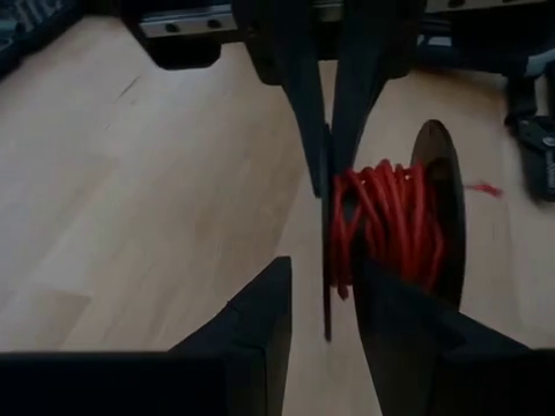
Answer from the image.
What's the 3D distance pixel (113, 79) to pixel (328, 143)?
Answer: 28 cm.
Compute the depth of pixel (102, 178) in camera coordinates.
Answer: 26 cm.
Which one's further back, pixel (379, 289) or pixel (471, 148)?
Answer: Pixel (471, 148).
Estimate the camera's range to pixel (398, 265).
Answer: 11 cm.
distance camera pixel (328, 143)
Answer: 14 cm.
Estimate the real-world distance between pixel (236, 102) and pixel (471, 148).
Answer: 19 cm.
